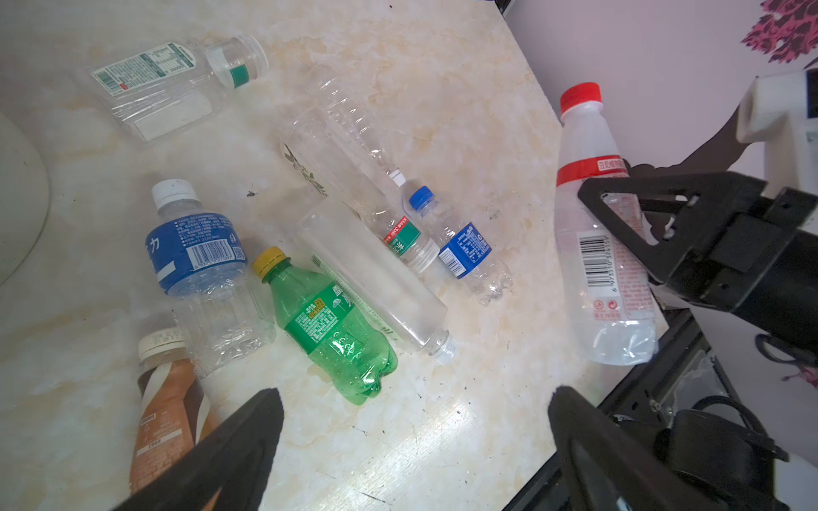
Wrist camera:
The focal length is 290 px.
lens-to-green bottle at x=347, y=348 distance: 255 millimeters.
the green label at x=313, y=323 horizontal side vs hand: Left.
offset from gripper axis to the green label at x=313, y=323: Left 85 millimeters, down 83 millimeters.
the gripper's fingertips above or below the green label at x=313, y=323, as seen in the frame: Below.
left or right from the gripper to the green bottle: Left.
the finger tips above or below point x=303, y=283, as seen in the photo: Below.
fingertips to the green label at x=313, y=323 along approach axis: 133 millimeters.
